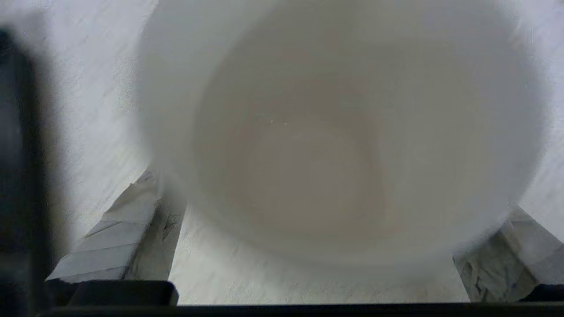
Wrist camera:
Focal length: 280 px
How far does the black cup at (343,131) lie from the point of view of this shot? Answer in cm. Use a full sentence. The camera depth at the black cup at (343,131) is 15.2 centimetres.
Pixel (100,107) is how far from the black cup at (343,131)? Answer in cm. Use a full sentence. The straight-line distance between the black cup at (343,131) and pixel (100,107) is 13.7 centimetres.
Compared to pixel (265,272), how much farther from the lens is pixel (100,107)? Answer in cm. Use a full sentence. The extra depth of pixel (100,107) over pixel (265,272) is 2.1 centimetres.
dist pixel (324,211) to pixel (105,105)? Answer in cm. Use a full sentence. The Euclidean distance from pixel (324,211) to pixel (105,105) measures 13.6 centimetres.
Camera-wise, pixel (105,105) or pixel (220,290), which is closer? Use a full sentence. In this photo, of pixel (105,105) and pixel (220,290), the one closer to the camera is pixel (220,290).
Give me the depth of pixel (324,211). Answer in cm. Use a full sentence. Pixel (324,211) lies at roughly 14.2 centimetres from the camera.
